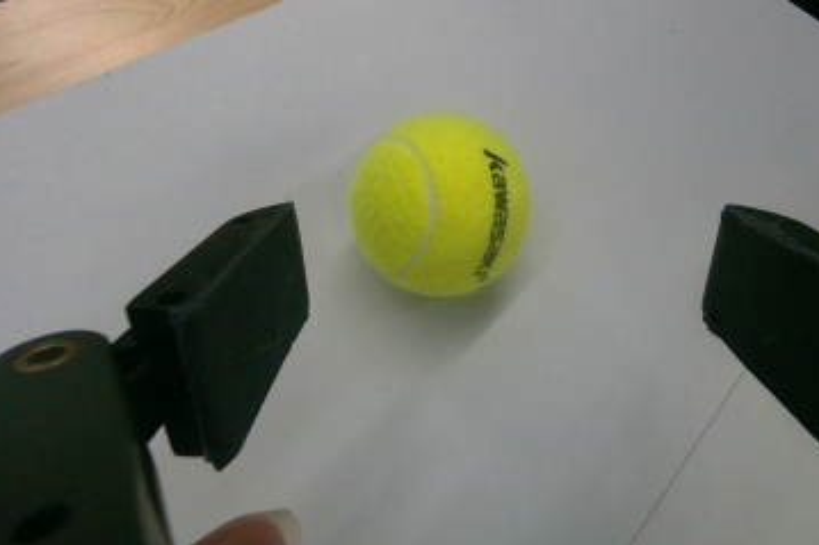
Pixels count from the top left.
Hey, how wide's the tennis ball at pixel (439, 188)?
Close to 61 mm.

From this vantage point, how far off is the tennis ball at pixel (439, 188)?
It's about 156 mm away.

